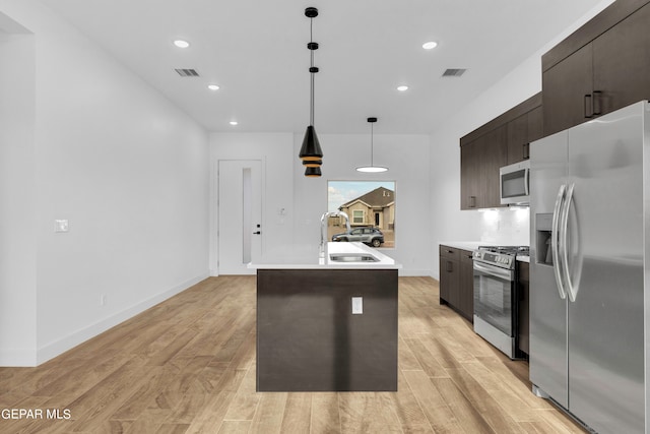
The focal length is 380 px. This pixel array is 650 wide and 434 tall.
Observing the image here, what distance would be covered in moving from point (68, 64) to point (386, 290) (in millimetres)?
3453

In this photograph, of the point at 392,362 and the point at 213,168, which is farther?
the point at 213,168

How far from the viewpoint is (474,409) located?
7.84 feet

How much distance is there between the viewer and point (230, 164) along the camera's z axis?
768 centimetres

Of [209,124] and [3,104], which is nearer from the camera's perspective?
[3,104]

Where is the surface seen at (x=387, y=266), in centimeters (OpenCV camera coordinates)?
(42, 34, 257)

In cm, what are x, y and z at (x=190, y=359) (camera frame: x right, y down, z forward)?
(-114, 121, 323)

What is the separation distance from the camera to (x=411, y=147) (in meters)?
7.89

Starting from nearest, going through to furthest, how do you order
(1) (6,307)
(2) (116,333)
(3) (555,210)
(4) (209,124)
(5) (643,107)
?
(5) (643,107) → (3) (555,210) → (1) (6,307) → (2) (116,333) → (4) (209,124)

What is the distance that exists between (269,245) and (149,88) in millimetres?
3676

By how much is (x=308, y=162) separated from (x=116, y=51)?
8.05ft

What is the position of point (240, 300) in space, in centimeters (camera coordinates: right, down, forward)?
(-123, 121, 551)

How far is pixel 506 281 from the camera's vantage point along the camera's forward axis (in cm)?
330

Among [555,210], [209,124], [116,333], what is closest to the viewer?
[555,210]

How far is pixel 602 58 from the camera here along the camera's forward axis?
2141 mm

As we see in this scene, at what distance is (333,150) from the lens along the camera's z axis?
7.82m

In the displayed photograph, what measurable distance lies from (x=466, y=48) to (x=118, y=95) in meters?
3.82

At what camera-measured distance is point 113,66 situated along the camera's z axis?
13.7 ft

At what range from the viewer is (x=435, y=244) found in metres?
7.47

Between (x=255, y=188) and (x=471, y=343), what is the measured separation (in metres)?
5.19

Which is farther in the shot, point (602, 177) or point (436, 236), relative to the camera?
point (436, 236)

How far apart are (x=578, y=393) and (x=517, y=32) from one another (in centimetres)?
312

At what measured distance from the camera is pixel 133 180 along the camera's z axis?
4.61 metres
